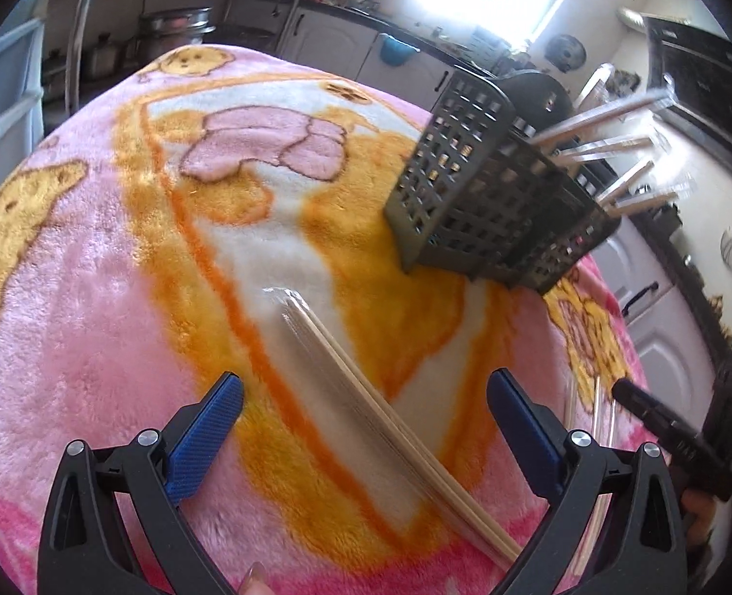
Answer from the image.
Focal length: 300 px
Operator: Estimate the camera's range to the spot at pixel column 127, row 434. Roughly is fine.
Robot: 7 cm
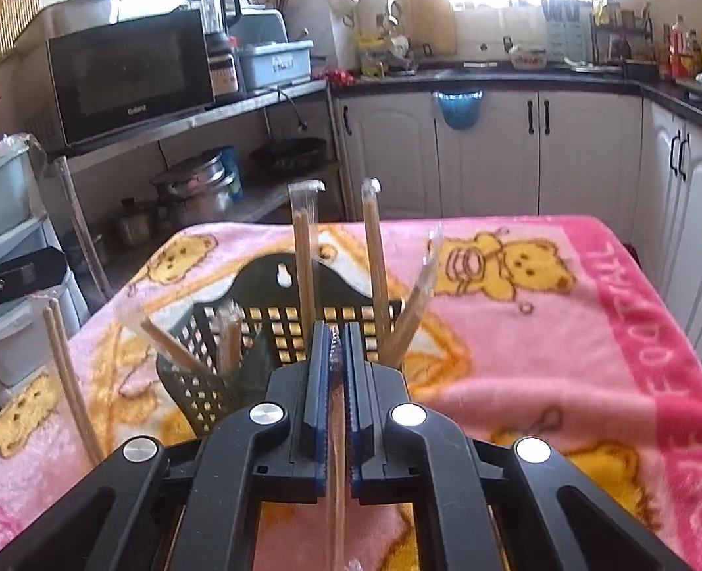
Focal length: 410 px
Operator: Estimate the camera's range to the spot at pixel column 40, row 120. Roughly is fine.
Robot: 70 cm
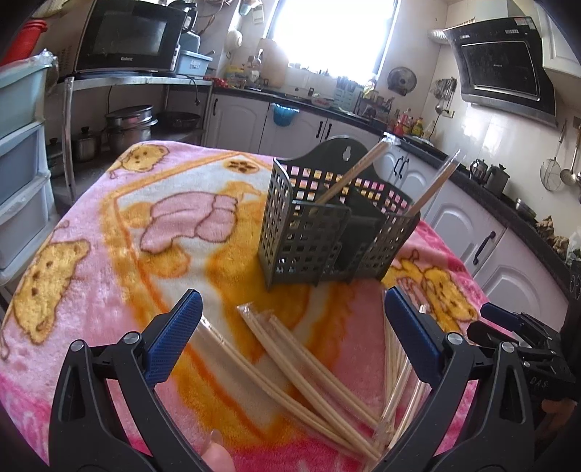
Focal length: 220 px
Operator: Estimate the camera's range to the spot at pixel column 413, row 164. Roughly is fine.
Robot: 101 cm
